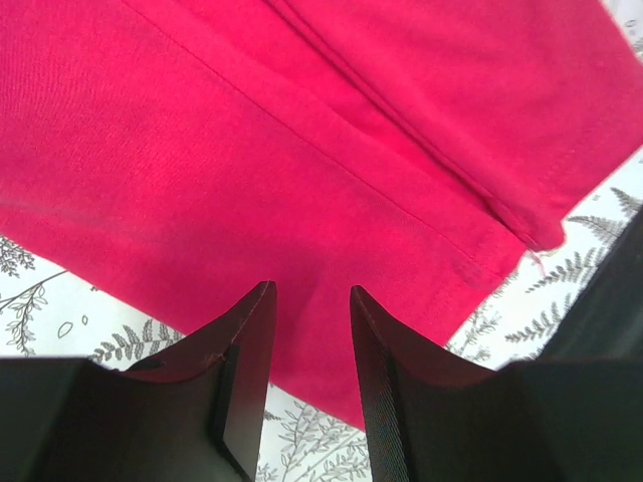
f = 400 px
Q: Left or right: where is the cloth at pixel (188, 166) relative to the jaws?
A: My answer: left.
Q: Robot, how far forward along the approach axis is the cloth at pixel (188, 166) from your fingertips?
A: 4.1 cm ahead.
